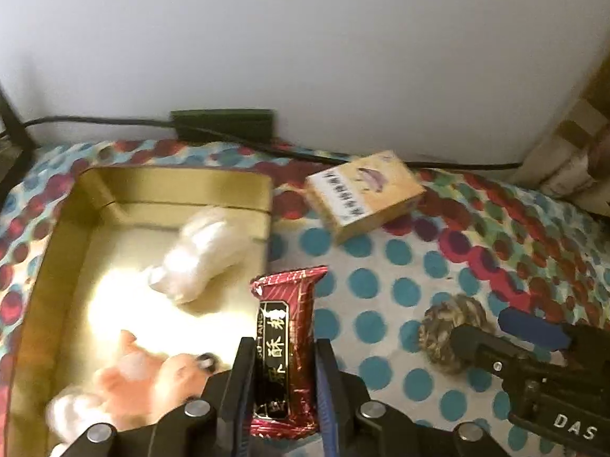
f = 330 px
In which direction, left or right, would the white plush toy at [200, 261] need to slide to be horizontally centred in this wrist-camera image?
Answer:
Right
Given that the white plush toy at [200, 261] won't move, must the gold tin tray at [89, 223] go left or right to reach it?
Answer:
Right
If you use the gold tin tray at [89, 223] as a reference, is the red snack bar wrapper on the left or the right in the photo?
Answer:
Right
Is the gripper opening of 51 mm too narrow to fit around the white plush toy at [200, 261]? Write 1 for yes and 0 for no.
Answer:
0
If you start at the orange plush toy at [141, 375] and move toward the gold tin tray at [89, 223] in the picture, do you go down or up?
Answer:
Up
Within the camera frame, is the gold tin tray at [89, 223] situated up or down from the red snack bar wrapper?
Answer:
Up
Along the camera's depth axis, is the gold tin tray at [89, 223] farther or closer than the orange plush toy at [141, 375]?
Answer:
Farther
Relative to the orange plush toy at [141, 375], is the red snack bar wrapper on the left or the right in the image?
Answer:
Right
